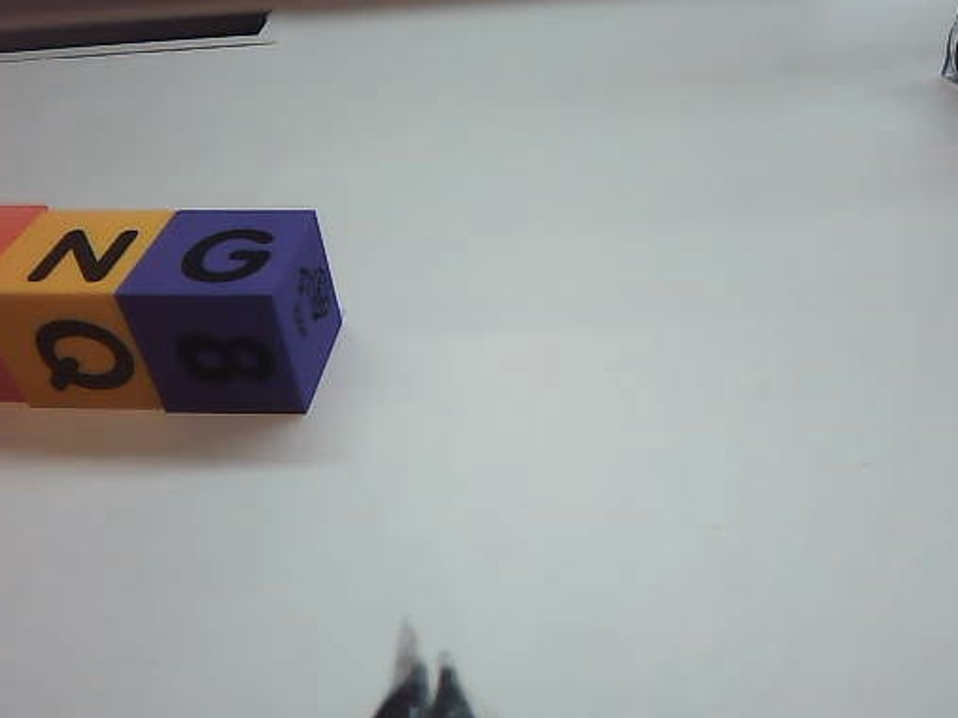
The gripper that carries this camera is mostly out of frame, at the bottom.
**Question:** Could you tell me how far to the left or right the block at (231,308) is from the fingers? Tell me briefly.
**Answer:** Estimate: 0.081 meters left.

**Question:** How far past the fingertips, in the pointing direction, is the block at (231,308)? Tell me briefly.
**Answer:** Roughly 0.171 meters ahead of the tips.

